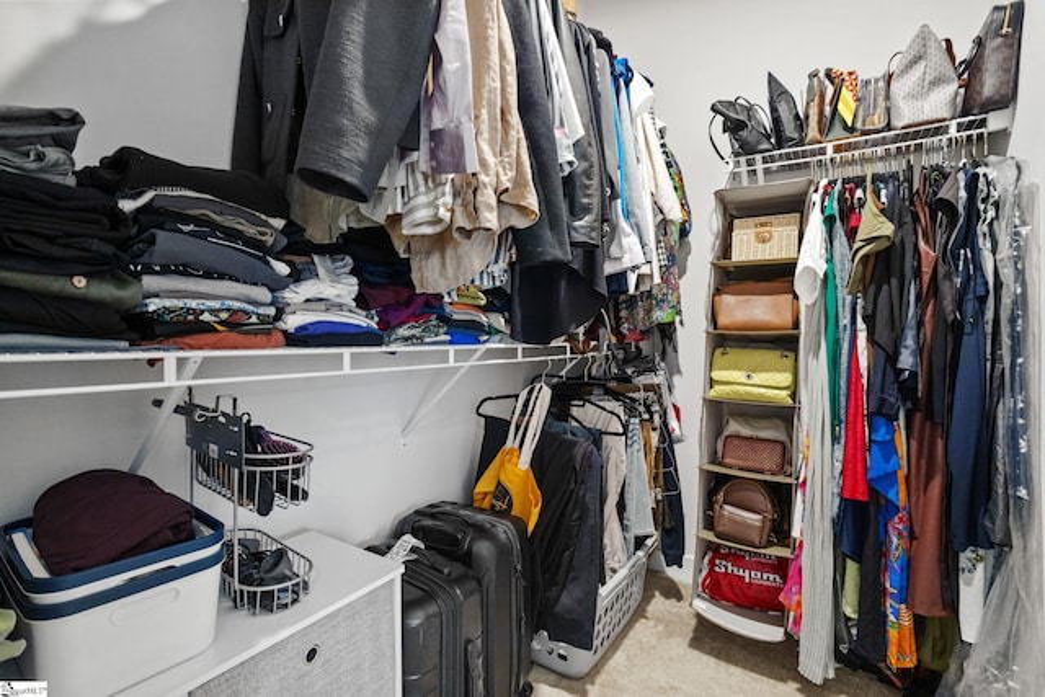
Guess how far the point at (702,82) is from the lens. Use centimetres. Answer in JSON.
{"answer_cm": 203.2}
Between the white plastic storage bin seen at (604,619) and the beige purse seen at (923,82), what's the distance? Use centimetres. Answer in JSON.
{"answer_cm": 163.1}
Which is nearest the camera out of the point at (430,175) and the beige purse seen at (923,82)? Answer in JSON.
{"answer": "point at (430,175)"}
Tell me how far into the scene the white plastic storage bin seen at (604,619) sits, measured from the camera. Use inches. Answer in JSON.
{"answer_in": 63.0}
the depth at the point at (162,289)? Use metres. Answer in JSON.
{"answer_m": 0.859}
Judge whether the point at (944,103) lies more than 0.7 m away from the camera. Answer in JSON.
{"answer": true}
